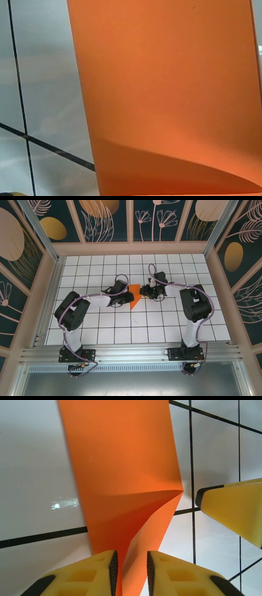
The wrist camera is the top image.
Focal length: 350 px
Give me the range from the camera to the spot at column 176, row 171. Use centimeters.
12.8 centimeters, roughly.
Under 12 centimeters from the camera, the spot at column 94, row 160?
no
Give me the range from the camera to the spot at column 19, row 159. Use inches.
Maybe 10.4 inches.
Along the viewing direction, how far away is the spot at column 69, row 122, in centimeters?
I'd estimate 19.2 centimeters.
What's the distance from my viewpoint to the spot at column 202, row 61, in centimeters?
Around 11.0 centimeters.
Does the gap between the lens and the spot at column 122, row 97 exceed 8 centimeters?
yes
